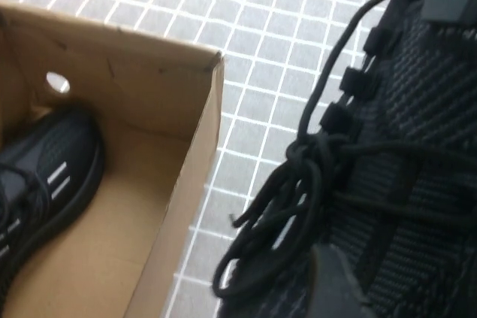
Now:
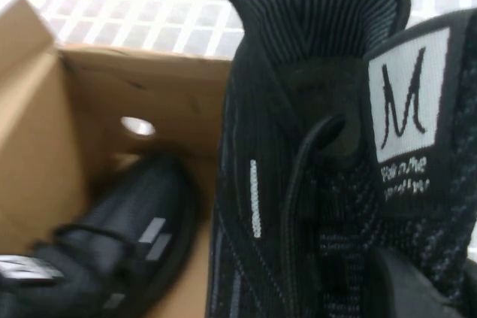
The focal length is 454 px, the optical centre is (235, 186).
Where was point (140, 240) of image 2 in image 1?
[47, 179]
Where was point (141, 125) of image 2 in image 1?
[60, 82]
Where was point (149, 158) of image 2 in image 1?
[64, 111]
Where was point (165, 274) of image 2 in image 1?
[65, 214]
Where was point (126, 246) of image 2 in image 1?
[30, 183]
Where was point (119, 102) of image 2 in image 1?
[42, 58]
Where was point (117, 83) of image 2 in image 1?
[42, 39]
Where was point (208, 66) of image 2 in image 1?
[124, 38]
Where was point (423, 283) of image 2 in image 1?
on the gripper
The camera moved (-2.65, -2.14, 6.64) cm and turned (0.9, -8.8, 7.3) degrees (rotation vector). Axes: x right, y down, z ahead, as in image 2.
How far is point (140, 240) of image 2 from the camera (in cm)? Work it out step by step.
Match in image 1: (47, 179)
Lens distortion: small
With the camera's turn undone = (47, 179) rotated by (-0.9, 8.8, -7.3) degrees = (125, 205)
Disparity in y = 205 − 240 = -35 px
Pixels from centre = 205 − 186 = 19 px
Depth = (focal length × move down − pixels from centre × move ahead) ÷ disparity = (454 × (-2.14) − 19 × 6.64) ÷ (-35) = (-971.56 − 126.16) ÷ (-35) = -1097.72 ÷ (-35) = 31.4 cm
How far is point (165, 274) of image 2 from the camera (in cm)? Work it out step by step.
Match in image 1: (65, 214)
Lens distortion: small
With the camera's turn undone = (65, 214) rotated by (-0.9, 8.8, -7.3) degrees = (145, 236)
Disparity in y = 236 − 274 = -38 px
Pixels from centre = 236 − 186 = 50 px
Depth = (focal length × move down − pixels from centre × move ahead) ÷ disparity = (454 × (-2.14) − 50 × 6.64) ÷ (-38) = (-971.56 − 332) ÷ (-38) = -1303.56 ÷ (-38) = 34.3 cm
